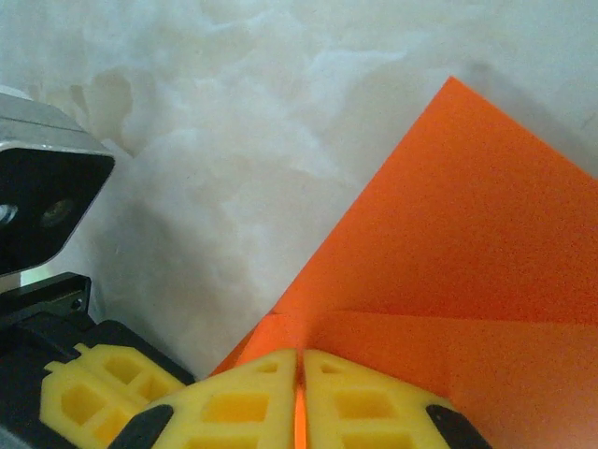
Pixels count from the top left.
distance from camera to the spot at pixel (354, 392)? Maybe 2.8 in.
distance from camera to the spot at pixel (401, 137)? Maybe 3.0 in.
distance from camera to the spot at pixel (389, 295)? Maybe 3.0 in.
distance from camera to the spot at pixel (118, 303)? Maybe 5.9 in.
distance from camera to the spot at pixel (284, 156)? Maybe 3.7 in.
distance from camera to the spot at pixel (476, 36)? Maybe 2.6 in.
